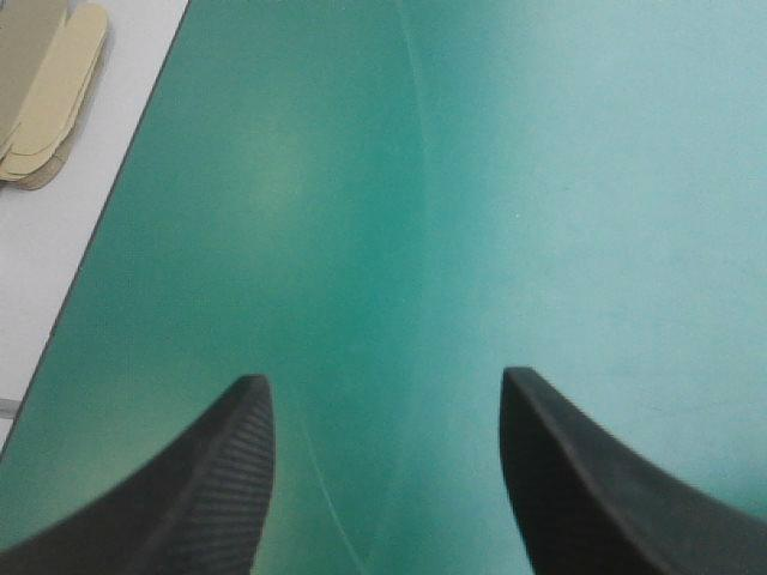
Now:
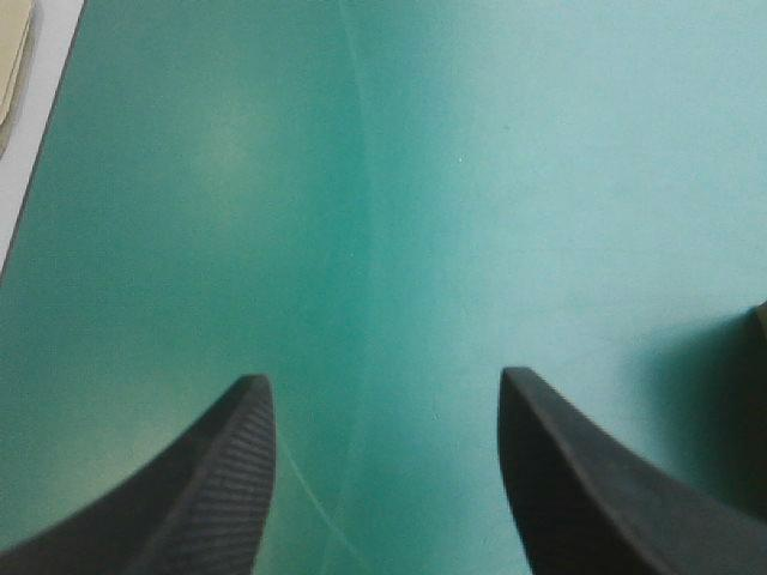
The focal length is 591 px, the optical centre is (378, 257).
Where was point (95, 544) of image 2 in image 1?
on the gripper
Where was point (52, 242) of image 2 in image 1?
[105, 258]
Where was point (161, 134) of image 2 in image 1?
[219, 160]
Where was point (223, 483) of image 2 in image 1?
on the gripper
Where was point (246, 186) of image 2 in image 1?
[299, 216]
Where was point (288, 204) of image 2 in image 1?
[339, 236]
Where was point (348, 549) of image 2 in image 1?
out of view
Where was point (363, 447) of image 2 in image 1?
[401, 491]
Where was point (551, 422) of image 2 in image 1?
on the gripper
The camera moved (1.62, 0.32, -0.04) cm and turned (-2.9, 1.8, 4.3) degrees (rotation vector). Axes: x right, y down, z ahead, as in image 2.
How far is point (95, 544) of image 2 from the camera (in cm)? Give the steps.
In image 1: it moves with the camera, so can't triangulate
Estimated depth ~ 6.6 cm
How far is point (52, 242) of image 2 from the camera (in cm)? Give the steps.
In image 1: (105, 258)
Lens distortion: small
Without the rotation = (105, 258) rotated by (2.9, -1.8, -4.3) degrees = (82, 249)
Disparity in x = 82 - 52 = 30 px
Pixels from centre = 82 - 378 = -296 px
Depth = (focal length * move right - pixels from centre * move ahead) / disparity = (591 * 1.62 - (-296) * (-0.04)) / 30 = (957.42 - 11.84) / 30 = 945.58 / 30 = 31.5 cm
